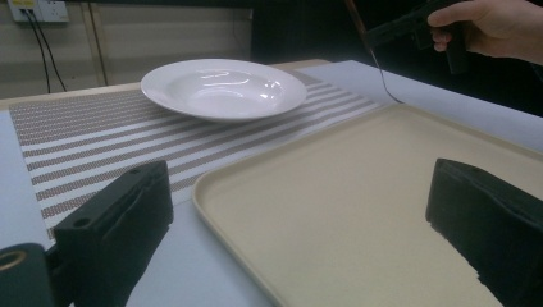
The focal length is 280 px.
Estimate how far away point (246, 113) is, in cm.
36.6
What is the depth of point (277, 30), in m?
1.486
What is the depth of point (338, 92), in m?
0.488
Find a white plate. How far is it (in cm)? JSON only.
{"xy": [228, 91], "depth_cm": 42.3}
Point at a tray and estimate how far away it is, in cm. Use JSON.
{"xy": [311, 207], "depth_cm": 23.3}
